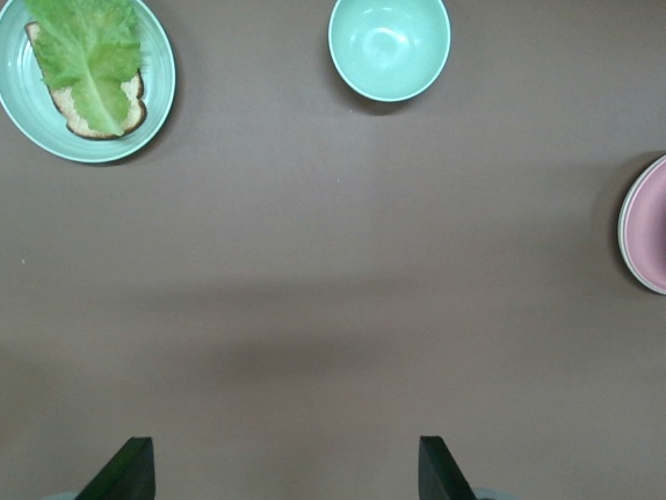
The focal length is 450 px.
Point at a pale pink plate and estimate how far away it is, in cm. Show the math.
Location: (661, 223)
Opposite edges: (650, 165), (650, 289)
Size in the image = 289 − 165 = 124 px
Actual size ≈ 16.4 cm
Distance from the camera = focal length × actual size ÷ size in the image = 450 × 16.4 ÷ 124 = 59.5 cm
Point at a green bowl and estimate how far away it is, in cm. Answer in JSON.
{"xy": [389, 42], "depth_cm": 52.1}
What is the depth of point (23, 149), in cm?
53.3
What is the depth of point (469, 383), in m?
0.626
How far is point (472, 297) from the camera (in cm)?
60.2
